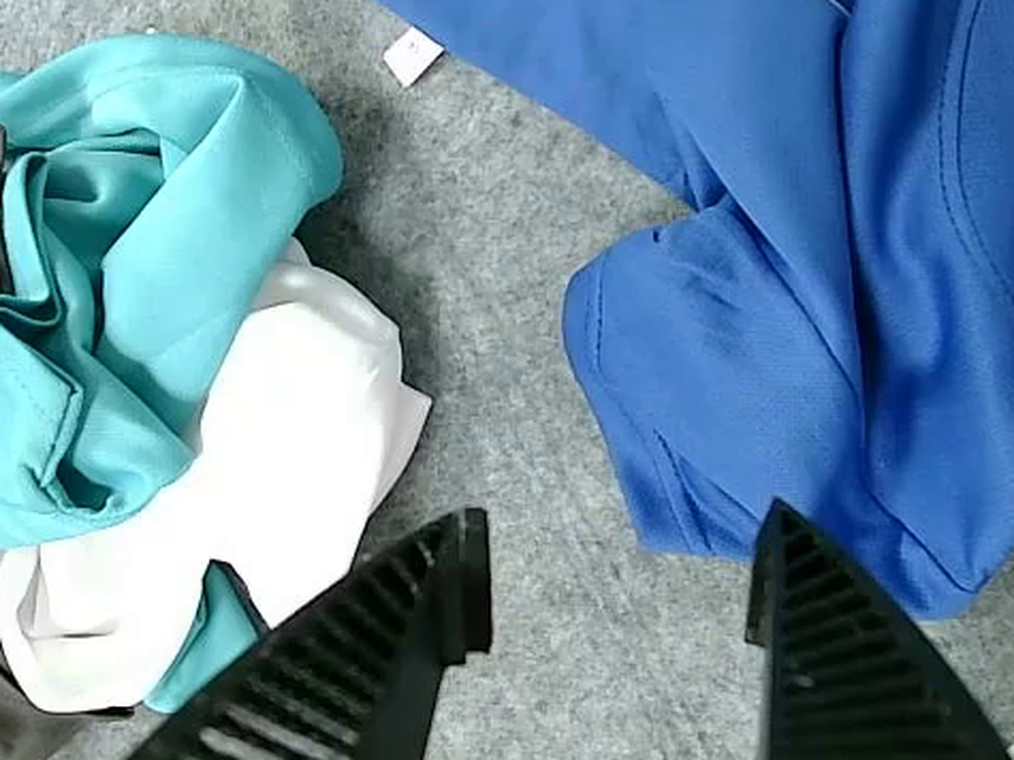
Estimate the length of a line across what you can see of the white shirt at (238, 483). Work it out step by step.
Physical span ≈ 18.5 cm
Edge pixels: (34, 682), (398, 330)
Apparent span = sqrt((398 - 34)^2 + (682 - 330)^2) = 506 px
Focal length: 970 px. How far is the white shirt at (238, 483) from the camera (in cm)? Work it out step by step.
Depth = focal length * physical span / apparent span = 970 * 18.5 / 506 = 35.5 cm
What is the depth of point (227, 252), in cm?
31.5
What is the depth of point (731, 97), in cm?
27.3
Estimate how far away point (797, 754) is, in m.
0.09
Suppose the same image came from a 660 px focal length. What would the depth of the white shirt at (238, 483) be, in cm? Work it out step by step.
Depth = focal length * physical span / apparent span = 660 * 18.5 / 506 = 24.1 cm
